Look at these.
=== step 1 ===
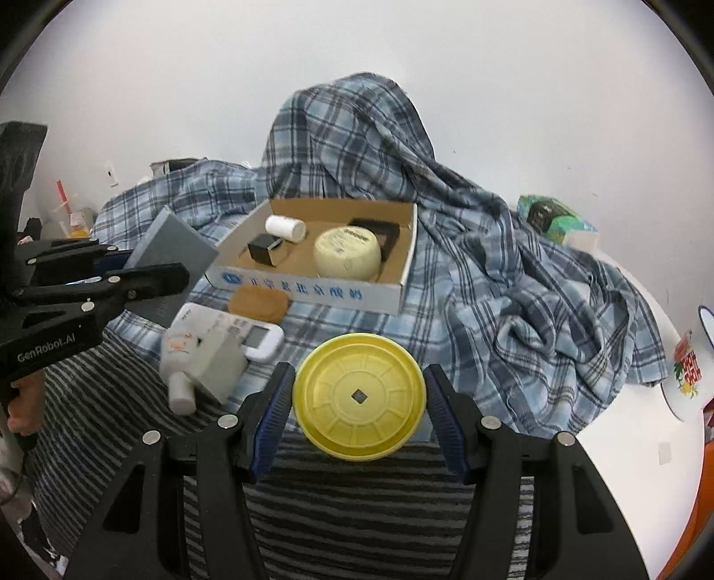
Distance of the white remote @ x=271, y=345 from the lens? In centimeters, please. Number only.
23.0
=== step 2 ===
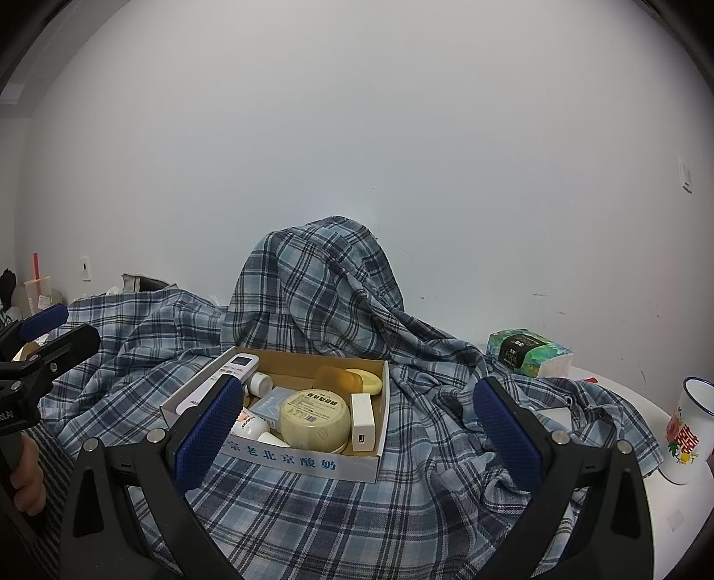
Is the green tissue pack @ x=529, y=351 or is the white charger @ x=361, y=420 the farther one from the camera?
green tissue pack
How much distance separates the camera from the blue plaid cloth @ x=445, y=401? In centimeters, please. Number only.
30.8
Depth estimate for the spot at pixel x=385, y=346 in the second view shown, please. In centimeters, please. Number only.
40.5
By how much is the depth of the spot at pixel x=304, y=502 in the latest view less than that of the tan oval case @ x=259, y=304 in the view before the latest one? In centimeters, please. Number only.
8.5
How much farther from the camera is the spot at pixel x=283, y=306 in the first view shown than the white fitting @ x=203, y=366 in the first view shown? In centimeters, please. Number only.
8.9
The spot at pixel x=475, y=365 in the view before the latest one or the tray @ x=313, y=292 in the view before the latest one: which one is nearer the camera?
spot at pixel x=475, y=365 in the view before the latest one
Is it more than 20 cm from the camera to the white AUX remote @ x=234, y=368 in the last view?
yes
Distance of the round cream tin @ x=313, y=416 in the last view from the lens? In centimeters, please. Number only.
23.9
